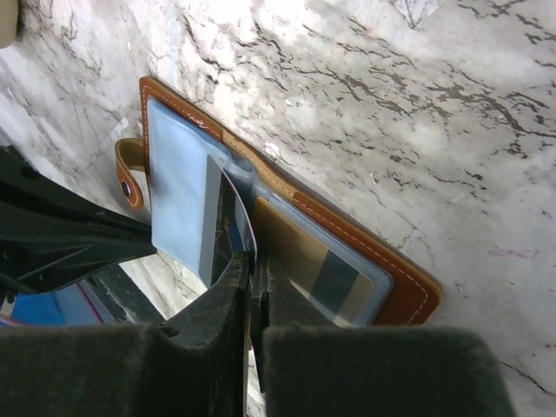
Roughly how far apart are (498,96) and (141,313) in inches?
14.06

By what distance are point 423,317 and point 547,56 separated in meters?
0.078

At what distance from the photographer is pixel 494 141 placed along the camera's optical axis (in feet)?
0.284

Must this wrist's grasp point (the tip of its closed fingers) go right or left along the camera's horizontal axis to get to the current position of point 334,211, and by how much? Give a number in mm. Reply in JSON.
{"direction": "right", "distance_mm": 28}

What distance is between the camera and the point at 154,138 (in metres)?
0.183

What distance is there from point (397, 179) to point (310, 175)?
33 mm

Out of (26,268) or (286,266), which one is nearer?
(286,266)

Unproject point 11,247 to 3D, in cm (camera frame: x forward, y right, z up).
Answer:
(21.0, -15.1, -2.2)

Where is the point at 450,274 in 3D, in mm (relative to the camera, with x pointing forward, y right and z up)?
(108, 50, -19)

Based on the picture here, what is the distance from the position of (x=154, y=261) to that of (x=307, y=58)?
0.211 m

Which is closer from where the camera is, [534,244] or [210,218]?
[534,244]

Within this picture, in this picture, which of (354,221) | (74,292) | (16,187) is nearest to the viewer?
(354,221)

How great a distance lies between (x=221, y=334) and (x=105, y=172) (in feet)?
0.783

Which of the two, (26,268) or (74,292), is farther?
(74,292)

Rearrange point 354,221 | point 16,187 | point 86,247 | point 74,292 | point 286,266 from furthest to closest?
point 74,292 > point 86,247 > point 16,187 > point 286,266 > point 354,221

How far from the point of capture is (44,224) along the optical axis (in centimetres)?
20.1

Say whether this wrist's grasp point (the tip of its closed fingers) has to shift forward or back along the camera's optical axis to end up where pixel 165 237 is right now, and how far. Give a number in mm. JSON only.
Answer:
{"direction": "forward", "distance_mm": 65}

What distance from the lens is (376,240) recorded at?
122mm

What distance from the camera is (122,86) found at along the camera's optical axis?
20.2cm

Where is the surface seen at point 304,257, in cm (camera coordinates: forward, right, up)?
(14.3, 1.0, -1.9)

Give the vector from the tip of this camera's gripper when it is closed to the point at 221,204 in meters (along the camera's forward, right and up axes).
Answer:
(0.017, -0.017, 0.021)

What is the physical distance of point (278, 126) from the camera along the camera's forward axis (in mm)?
133

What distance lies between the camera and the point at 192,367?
0.042 metres

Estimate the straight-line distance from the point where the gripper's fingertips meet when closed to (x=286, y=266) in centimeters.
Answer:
1.3

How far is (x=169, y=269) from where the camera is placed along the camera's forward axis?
26.2 centimetres

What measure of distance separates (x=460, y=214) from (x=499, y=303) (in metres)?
0.027

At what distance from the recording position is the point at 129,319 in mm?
396
